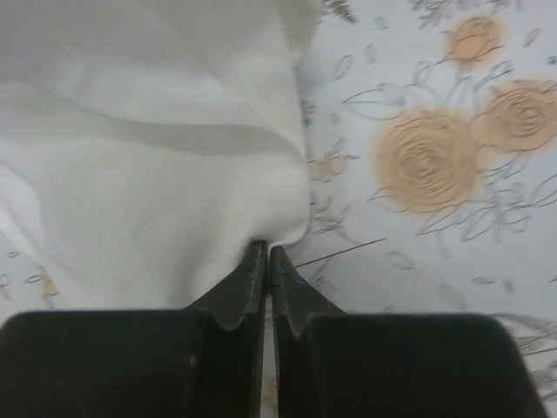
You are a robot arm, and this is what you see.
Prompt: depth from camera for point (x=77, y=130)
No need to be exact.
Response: 17 centimeters

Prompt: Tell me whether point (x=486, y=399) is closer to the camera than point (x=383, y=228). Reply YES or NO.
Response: YES

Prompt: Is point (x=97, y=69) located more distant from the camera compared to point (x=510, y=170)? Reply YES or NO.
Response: YES

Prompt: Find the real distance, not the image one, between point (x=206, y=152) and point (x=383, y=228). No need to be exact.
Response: 9 centimeters

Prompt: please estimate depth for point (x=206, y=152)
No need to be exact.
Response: 17 centimeters

